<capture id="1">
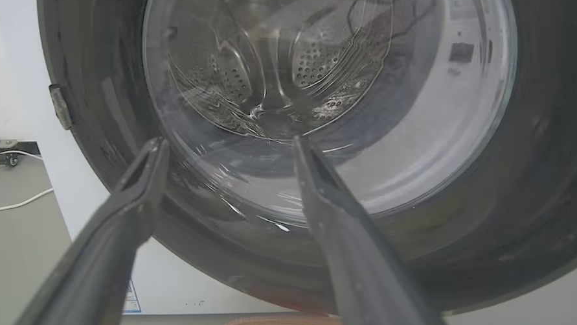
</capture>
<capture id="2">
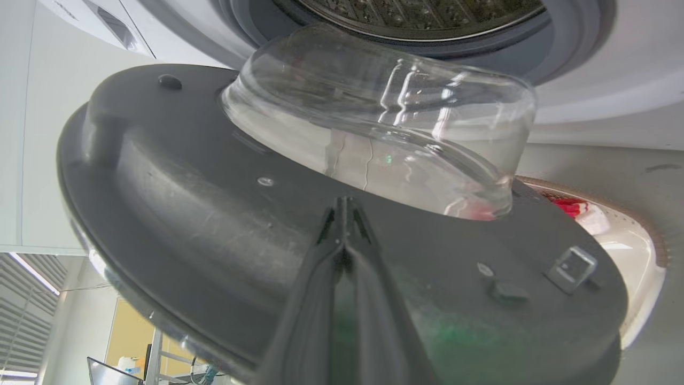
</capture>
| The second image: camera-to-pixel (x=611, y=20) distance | 16.4 centimetres |
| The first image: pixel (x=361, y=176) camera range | 43.3 centimetres |
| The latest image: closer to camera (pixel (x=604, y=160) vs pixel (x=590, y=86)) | pixel (x=590, y=86) |
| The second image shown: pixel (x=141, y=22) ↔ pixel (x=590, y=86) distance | 48.0 centimetres |
